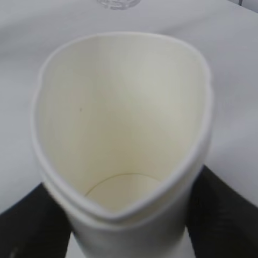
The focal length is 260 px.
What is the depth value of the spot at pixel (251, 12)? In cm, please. 40.1 centimetres
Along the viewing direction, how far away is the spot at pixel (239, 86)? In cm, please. 28.6 centimetres
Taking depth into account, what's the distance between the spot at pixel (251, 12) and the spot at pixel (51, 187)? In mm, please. 427 millimetres
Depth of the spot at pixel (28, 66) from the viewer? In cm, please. 36.9 centimetres
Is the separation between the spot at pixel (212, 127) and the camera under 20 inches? yes
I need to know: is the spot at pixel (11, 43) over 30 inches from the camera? no
